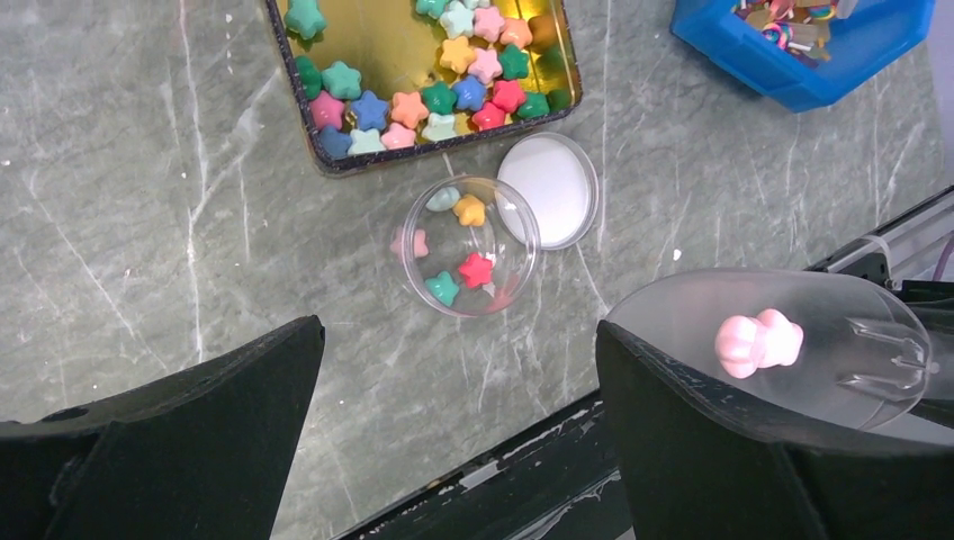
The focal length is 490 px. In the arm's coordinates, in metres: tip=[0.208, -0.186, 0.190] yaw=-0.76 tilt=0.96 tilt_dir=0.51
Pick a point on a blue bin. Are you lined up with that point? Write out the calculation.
Blue bin: at (885, 25)
Where the gripper would land if lowered vertically: (356, 300)
Gap right in the picture ≈ 0.380 m
Gap up in the picture ≈ 0.215 m
Picture right, in the arm's axes = (cos(yaw), sin(yaw)) = (cos(-0.76), sin(-0.76)) = (0.725, -0.689)
Picture up, in the arm's axes = (-sin(yaw), cos(yaw)) = (0.689, 0.725)
Move = gap right · picture right + gap up · picture up = 0.380 · (0.725, -0.689) + 0.215 · (0.689, 0.725) = (0.424, -0.106) m
Target = tip + move = (0.208, -0.186) + (0.424, -0.106) = (0.632, -0.292) m
Distance to move = √(0.424² + (-0.106)²) = 0.437 m
Lined up (within 0.02 m)? 0.437 ≥ 0.02, so no
